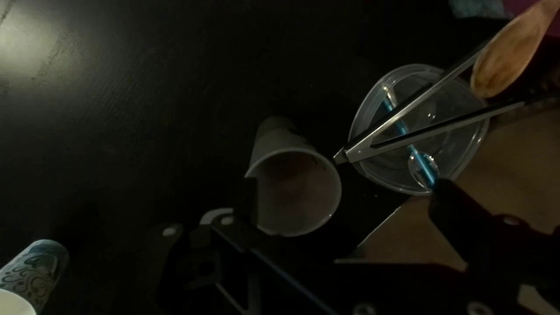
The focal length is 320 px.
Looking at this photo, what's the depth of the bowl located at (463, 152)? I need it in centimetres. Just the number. 40.5
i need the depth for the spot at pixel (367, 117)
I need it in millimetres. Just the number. 371
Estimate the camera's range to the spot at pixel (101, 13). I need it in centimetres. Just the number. 38.2
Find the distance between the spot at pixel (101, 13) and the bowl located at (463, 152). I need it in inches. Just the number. 18.6
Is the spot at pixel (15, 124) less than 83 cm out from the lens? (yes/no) Yes
